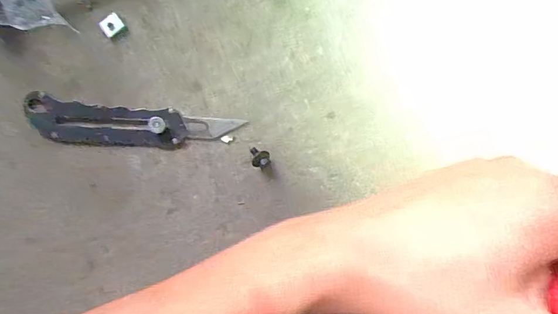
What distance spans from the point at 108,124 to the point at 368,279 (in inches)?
11.29

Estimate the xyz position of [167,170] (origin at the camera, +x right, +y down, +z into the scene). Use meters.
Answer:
(-0.100, 0.012, 0.383)

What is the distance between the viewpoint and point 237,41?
14.73 inches

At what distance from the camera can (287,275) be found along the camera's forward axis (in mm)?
157

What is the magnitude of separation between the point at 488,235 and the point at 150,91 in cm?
30.9

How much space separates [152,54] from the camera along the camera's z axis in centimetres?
37.2

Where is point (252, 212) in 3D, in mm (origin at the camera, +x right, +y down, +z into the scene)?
(-23, 50, 385)

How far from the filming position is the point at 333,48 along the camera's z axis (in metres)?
0.370

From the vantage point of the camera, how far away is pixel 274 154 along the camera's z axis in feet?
1.242

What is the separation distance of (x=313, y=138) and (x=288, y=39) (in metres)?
0.089

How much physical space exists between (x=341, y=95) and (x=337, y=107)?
11mm

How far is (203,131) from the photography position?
37.4 cm

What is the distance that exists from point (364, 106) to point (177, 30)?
0.177 meters

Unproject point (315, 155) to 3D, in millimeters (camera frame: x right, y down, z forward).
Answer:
(32, -1, 378)

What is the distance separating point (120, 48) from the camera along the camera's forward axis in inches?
14.53

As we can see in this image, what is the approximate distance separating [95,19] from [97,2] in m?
0.014

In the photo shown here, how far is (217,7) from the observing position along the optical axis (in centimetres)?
37.2

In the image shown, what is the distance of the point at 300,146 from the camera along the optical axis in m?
0.378
